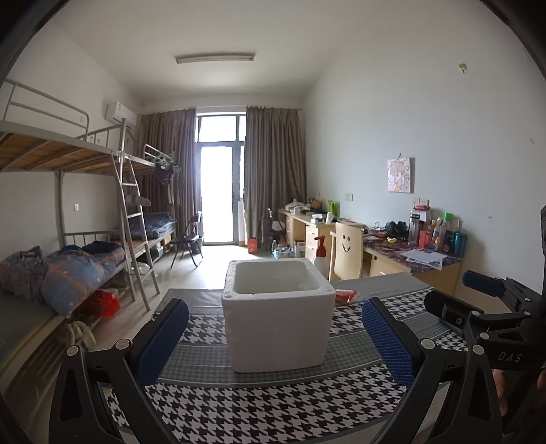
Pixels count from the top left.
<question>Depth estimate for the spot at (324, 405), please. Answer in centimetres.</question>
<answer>The camera is 24.5 cm from the spot at (324, 405).</answer>
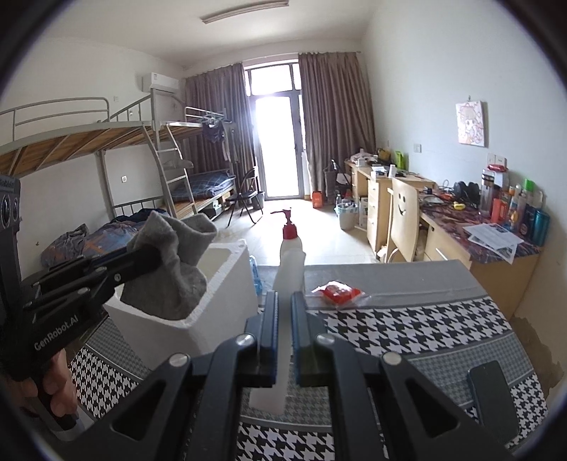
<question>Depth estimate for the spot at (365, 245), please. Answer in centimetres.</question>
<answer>The camera is 219.0 cm from the spot at (365, 245).</answer>
